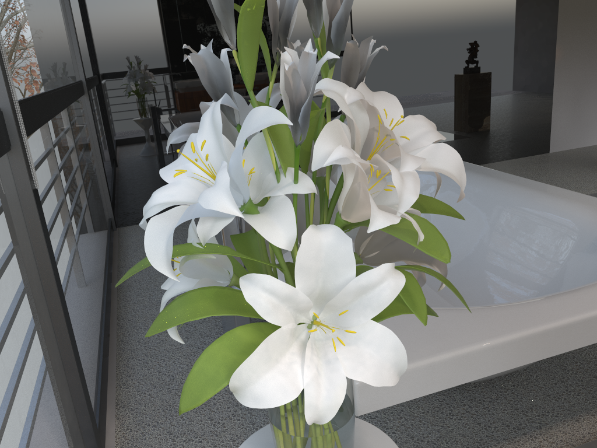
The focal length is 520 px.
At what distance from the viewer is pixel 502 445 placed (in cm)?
150

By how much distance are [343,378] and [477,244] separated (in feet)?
6.34

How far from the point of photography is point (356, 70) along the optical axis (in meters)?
0.71

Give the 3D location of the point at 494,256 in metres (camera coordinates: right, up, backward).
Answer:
(0.84, -0.16, -2.22)

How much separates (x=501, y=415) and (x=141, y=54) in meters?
3.17

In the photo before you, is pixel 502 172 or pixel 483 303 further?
pixel 502 172

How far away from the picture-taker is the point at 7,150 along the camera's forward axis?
1113mm

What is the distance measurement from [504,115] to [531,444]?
3769 mm

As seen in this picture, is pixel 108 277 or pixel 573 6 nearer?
pixel 108 277

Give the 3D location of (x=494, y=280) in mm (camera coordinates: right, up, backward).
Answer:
(824, -261, -2177)

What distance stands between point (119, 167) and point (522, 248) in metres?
2.82

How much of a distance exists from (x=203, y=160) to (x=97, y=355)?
211cm

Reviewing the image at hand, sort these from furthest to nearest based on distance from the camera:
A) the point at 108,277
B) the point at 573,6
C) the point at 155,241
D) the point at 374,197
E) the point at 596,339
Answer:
the point at 573,6 > the point at 108,277 > the point at 596,339 > the point at 374,197 > the point at 155,241

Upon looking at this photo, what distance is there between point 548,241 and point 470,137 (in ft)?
9.34

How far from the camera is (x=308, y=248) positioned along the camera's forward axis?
0.57 meters

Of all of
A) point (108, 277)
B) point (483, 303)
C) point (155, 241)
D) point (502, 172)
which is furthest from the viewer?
point (108, 277)

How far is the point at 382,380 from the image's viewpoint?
570mm

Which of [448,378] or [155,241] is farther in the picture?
[448,378]

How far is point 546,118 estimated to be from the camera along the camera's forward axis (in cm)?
485

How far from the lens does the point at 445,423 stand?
5.29 feet

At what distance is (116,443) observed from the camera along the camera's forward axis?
1.66 meters

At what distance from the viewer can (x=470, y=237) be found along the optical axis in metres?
2.39

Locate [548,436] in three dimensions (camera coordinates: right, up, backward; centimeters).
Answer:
(74, -64, -153)
